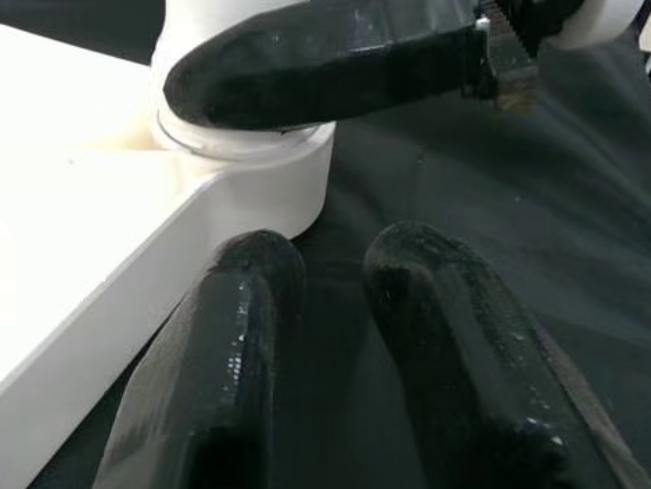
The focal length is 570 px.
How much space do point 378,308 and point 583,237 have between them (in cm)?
12.8

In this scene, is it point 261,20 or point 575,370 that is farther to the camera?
point 261,20

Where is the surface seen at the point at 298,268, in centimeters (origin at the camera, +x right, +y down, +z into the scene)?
(-0.5, 0.4, 10.5)

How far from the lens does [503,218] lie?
20.1 centimetres

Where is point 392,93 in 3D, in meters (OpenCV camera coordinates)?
(0.014, -0.031, 0.114)

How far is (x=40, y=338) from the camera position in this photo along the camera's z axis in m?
0.114

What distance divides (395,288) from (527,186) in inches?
5.74

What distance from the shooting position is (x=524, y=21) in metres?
0.131

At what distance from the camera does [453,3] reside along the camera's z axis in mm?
111

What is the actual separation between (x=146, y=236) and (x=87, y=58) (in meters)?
0.082

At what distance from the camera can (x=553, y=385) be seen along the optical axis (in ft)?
0.203

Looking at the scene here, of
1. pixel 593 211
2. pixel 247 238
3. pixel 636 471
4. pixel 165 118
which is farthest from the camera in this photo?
pixel 593 211

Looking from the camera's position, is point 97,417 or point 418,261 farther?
point 97,417

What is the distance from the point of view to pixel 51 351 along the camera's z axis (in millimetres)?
113

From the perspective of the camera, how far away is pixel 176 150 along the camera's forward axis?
0.493ft

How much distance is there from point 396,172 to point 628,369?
0.320 ft

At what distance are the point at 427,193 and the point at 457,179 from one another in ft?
0.050

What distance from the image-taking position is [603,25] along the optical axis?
0.132 metres

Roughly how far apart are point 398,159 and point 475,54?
0.105m

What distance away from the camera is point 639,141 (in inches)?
9.22

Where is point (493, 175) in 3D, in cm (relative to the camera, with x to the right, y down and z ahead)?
(6.3, -2.6, 21.6)

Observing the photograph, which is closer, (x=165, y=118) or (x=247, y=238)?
(x=247, y=238)

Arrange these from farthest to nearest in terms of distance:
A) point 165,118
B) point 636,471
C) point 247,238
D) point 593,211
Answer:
point 593,211 → point 165,118 → point 247,238 → point 636,471
